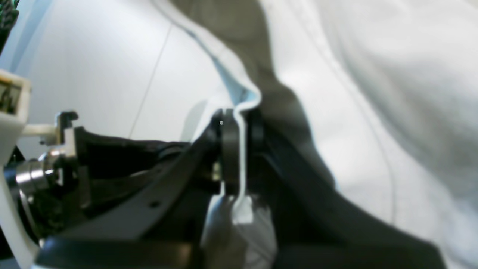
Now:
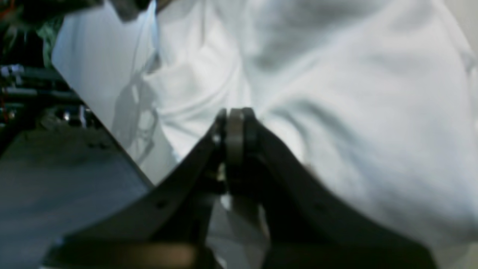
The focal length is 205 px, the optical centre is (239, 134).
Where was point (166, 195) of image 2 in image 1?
on the gripper
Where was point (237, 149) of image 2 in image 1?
moved
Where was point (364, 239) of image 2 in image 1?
on the gripper
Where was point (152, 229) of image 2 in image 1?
on the gripper
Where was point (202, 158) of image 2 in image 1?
on the gripper
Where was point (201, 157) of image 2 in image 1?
on the gripper
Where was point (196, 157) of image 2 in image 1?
on the gripper
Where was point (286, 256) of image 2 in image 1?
on the gripper
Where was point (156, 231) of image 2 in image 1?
on the gripper
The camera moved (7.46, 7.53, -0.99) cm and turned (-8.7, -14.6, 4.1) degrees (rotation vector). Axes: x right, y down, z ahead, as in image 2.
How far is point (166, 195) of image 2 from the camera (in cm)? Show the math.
In image 1: it moves with the camera, so can't triangulate
Estimated depth ≈ 6.3 cm
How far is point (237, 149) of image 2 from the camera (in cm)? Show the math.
In image 1: it moved, so can't triangulate
Estimated depth ≈ 9.2 cm
